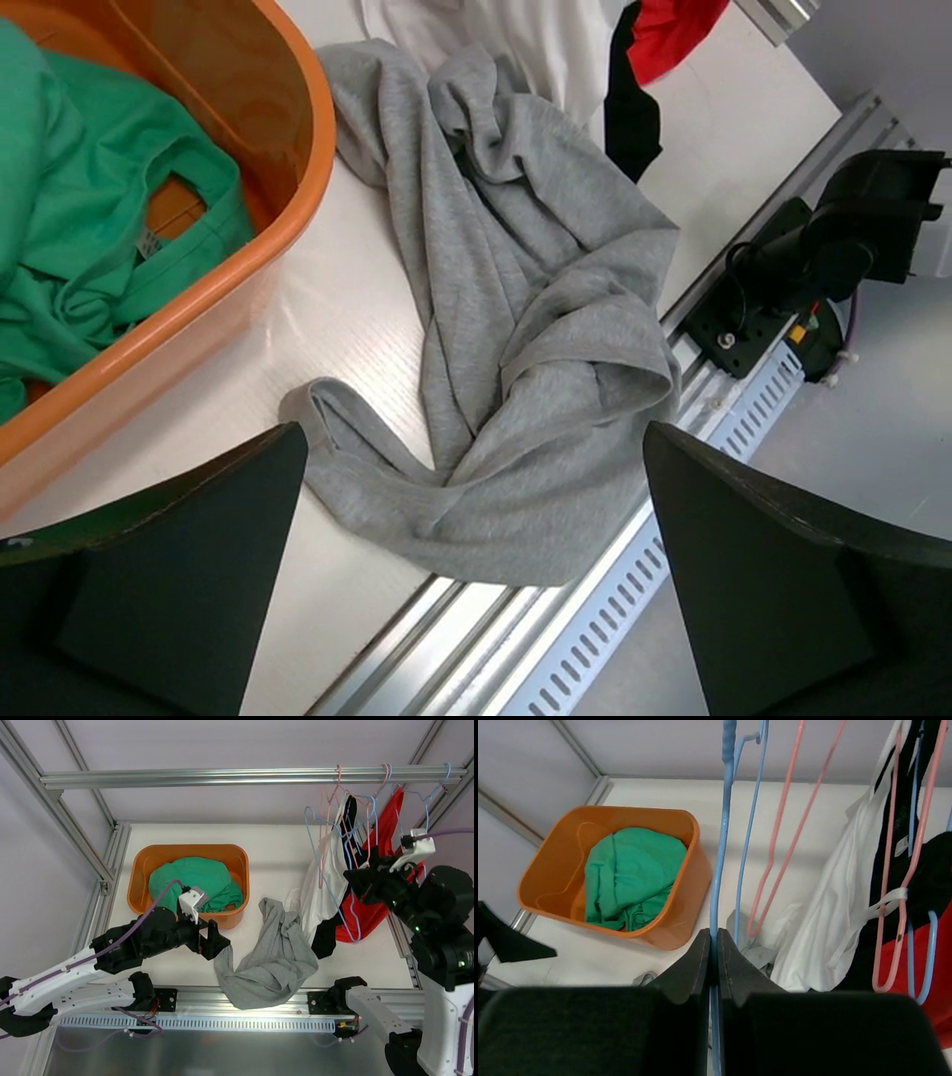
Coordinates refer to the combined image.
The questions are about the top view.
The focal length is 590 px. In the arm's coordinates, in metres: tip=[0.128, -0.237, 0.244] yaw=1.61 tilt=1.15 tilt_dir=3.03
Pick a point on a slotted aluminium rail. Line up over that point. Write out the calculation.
Slotted aluminium rail: pixel (595, 627)
Spot straight below the gripper: (365, 478)
Error right in the image ≈ 0.163 m
Error up in the image ≈ -0.097 m
Image right, in the arm's axes = (cos(yaw), sin(yaw)) = (cos(1.61), sin(1.61)) = (-0.039, 0.999)
Image up, in the arm's axes = (-sin(yaw), cos(yaw)) = (-0.999, -0.039)
Move = error right × image right + error up × image up = 0.163 × (-0.039, 0.999) + (-0.097) × (-0.999, -0.039) = (0.091, 0.167) m
Target = tip + move = (0.128, -0.237) + (0.091, 0.167) = (0.219, -0.070) m
Length of the move = √(0.091² + 0.167²) = 0.190 m
Lined up already (within 0.02 m)? 0.190 ≥ 0.02, so no
